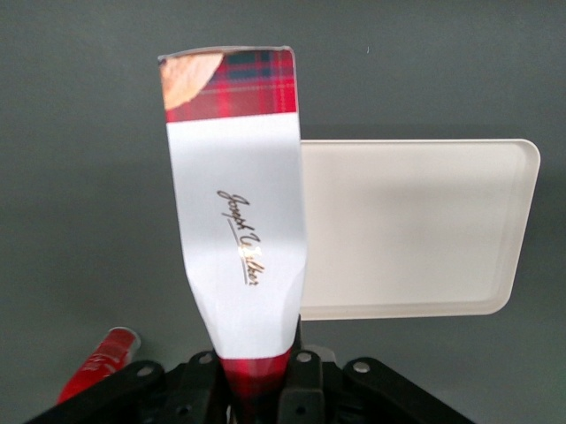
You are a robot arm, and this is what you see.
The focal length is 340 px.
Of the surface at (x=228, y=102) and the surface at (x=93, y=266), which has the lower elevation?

surface at (x=93, y=266)

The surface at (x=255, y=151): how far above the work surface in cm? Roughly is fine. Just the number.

35

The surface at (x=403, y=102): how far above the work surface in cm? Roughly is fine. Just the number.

0

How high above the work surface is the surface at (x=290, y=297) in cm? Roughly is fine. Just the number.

35

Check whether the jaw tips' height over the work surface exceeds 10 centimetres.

yes

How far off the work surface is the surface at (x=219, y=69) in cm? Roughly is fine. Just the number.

34

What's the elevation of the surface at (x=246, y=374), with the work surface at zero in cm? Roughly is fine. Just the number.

36

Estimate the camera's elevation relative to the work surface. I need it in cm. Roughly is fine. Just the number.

45

